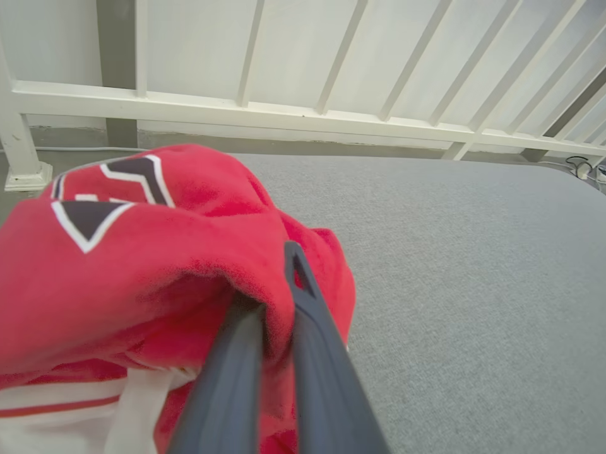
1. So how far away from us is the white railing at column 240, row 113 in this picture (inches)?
approximately 24.0 inches
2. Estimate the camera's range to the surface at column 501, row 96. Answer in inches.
approximately 33.6 inches
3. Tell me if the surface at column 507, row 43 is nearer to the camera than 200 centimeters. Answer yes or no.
yes
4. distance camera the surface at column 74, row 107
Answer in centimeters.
approximately 46.1 centimeters
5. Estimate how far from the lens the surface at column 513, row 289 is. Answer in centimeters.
approximately 30.4 centimeters
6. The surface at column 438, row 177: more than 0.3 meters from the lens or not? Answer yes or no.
yes
